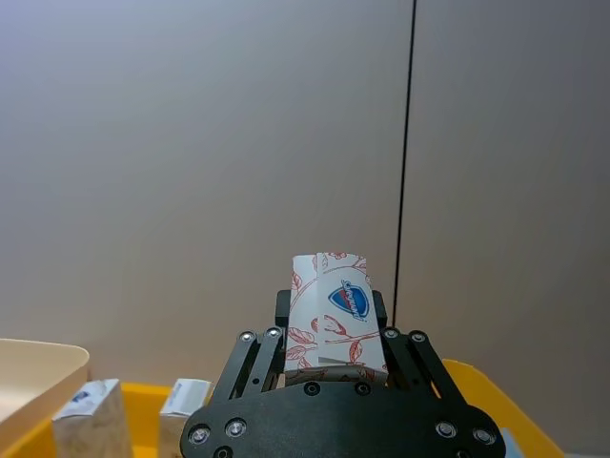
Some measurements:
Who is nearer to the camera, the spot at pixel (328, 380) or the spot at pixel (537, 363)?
The spot at pixel (328, 380)

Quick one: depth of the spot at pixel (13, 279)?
~50.8 cm

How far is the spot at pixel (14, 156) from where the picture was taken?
~48.5 cm

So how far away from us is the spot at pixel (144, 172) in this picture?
~46.7 cm

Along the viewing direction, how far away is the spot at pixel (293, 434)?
~10.6 cm

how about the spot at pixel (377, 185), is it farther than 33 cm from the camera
Yes

